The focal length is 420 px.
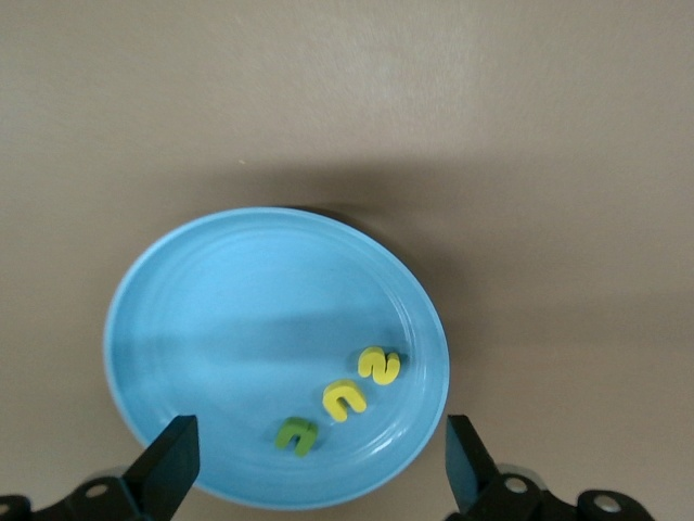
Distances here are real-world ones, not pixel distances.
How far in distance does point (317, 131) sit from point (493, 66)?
3.77 inches

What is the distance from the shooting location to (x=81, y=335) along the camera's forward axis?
264mm

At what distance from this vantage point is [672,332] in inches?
9.94

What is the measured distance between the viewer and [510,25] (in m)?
0.205

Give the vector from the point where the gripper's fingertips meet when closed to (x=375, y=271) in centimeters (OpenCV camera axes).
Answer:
(2.5, -5.9, 7.2)

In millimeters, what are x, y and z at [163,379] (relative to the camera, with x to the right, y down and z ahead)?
(-116, 71, 260)

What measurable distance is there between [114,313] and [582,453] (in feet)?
1.012

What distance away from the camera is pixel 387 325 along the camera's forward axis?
0.816ft

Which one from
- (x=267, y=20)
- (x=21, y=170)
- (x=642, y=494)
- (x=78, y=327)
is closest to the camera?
(x=267, y=20)

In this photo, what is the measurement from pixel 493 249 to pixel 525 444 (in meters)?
0.140

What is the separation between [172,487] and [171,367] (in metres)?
0.144

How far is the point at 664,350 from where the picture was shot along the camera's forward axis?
25.6 cm

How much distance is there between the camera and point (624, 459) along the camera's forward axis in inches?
11.07

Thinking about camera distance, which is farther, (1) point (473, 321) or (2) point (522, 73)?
(1) point (473, 321)

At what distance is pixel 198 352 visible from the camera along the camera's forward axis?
259 mm

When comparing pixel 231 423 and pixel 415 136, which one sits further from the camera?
pixel 231 423

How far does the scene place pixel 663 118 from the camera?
21.6 centimetres

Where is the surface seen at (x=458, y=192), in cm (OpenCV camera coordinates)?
(5.9, -4.0, 23.1)

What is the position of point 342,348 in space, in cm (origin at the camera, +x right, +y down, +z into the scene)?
(-0.5, 5.1, 25.6)

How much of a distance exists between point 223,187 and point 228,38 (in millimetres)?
75

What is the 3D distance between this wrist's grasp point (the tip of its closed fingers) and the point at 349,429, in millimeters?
115

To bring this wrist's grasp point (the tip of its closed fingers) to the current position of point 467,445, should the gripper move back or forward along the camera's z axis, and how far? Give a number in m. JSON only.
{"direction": "back", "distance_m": 0.038}

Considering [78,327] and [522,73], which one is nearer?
[522,73]

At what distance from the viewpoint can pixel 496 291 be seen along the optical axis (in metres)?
0.248

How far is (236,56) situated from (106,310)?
169 mm

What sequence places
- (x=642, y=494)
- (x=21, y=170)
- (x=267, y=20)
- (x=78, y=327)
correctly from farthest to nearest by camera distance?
(x=642, y=494) → (x=78, y=327) → (x=21, y=170) → (x=267, y=20)

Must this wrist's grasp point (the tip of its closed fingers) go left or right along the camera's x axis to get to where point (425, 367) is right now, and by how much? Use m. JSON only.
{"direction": "right", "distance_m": 0.055}
